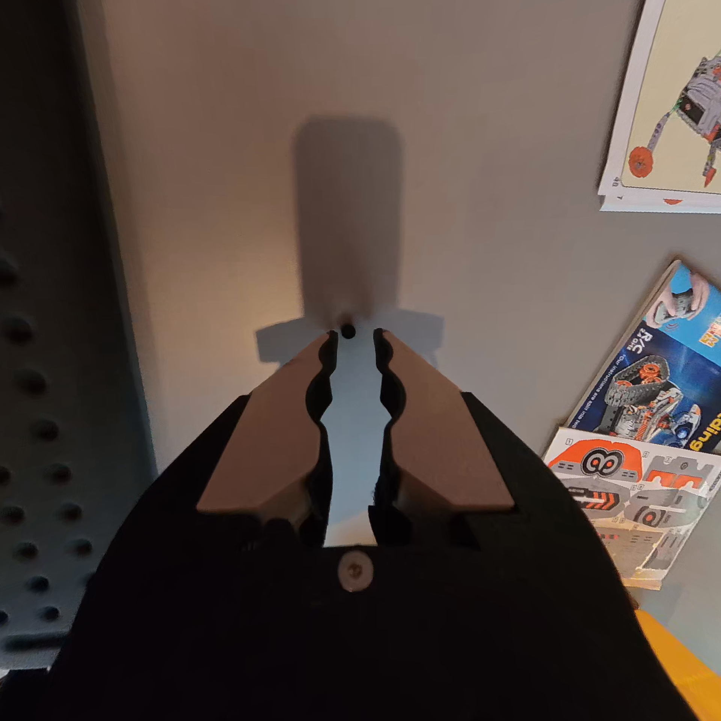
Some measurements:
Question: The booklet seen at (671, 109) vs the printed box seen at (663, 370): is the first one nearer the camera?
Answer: yes

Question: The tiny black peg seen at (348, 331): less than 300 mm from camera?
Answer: yes

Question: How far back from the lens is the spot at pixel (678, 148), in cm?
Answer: 15.4 cm

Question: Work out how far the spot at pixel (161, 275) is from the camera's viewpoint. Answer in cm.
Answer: 13.8 cm

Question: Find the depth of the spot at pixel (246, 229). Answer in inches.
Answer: 5.4 in

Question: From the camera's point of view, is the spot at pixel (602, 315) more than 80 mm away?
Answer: yes

